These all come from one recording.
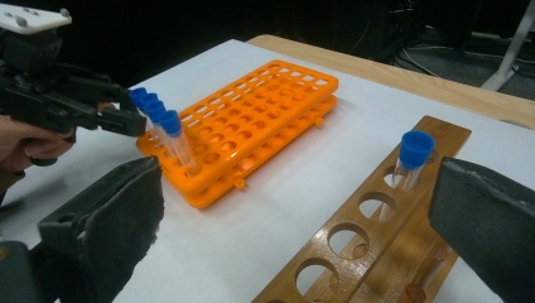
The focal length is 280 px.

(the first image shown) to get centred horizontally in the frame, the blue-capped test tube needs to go right.
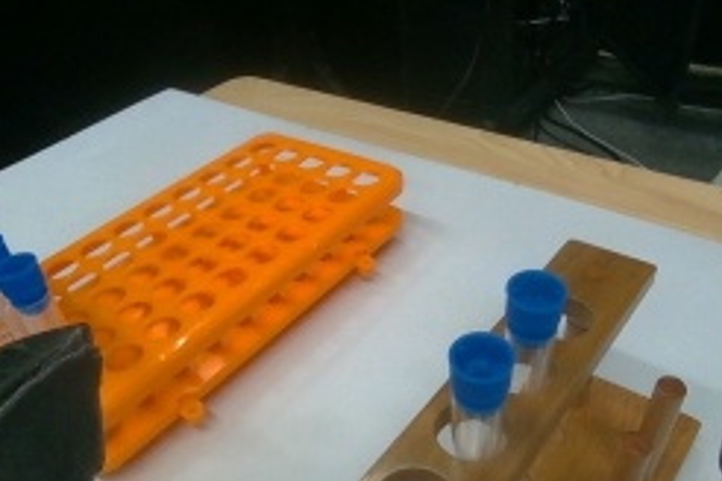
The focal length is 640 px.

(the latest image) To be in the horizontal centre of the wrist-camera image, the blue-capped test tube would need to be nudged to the left.
